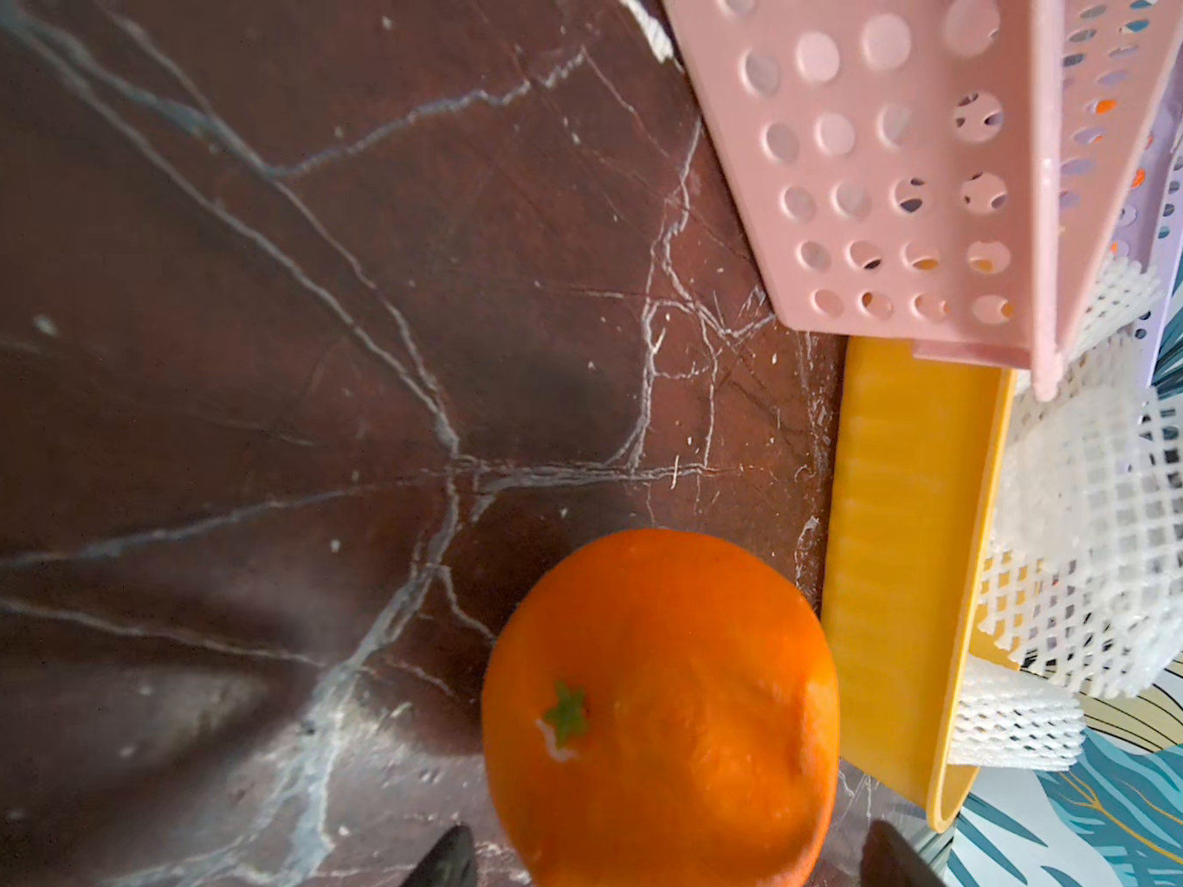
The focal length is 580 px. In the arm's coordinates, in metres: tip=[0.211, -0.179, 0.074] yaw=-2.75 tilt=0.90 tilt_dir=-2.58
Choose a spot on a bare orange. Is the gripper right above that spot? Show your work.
Bare orange: pixel (657, 736)
Going straight down, the gripper lands at: (667, 846)
Offset right in the picture ≈ 0.002 m
Offset up in the picture ≈ 0.018 m
Picture right, in the arm's axes = (cos(yaw), sin(yaw)) = (cos(-2.75), sin(-2.75)) = (-0.924, -0.382)
Picture up, in the arm's axes = (-sin(yaw), cos(yaw)) = (0.382, -0.924)
Move = offset right × picture right + offset up × picture up = 0.002 × (-0.924, -0.382) + 0.018 × (0.382, -0.924) = (0.005, -0.017) m
Target = tip + move = (0.211, -0.179) + (0.005, -0.017) = (0.216, -0.196) m
Distance to move = √(0.005² + (-0.017)²) = 0.018 m
Lined up (within 0.02 m)? 0.018 < 0.02, so yes
